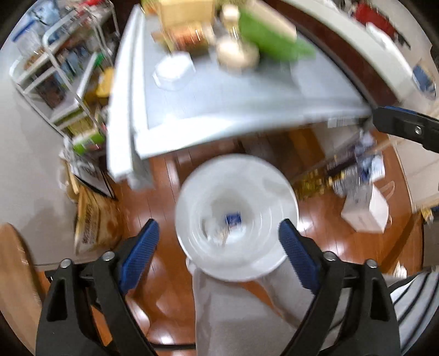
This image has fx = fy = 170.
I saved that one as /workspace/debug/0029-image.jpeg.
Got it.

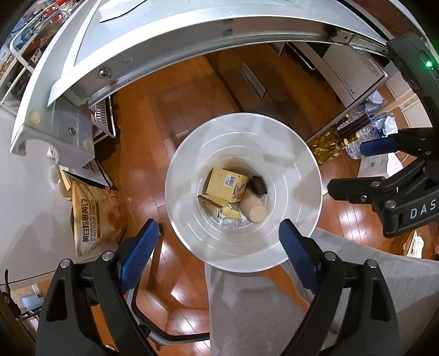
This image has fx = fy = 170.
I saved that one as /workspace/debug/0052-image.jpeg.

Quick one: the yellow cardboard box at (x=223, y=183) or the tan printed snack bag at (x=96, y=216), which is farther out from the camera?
the tan printed snack bag

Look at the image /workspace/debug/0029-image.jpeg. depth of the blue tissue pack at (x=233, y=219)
about 526 mm

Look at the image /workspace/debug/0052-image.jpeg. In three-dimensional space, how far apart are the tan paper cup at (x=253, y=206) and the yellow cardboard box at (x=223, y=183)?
about 98 mm

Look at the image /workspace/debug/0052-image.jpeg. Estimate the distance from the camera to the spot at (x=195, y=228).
about 322 mm

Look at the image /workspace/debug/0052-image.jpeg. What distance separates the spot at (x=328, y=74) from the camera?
about 229 mm

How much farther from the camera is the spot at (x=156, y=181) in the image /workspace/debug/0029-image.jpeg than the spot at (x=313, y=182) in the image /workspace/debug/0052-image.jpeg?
576 mm

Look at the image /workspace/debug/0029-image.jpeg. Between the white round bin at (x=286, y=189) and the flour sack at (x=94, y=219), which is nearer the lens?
the white round bin

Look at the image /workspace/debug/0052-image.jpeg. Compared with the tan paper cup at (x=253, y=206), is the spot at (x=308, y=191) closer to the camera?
yes

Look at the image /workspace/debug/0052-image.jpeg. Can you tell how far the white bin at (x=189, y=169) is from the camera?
about 338 mm

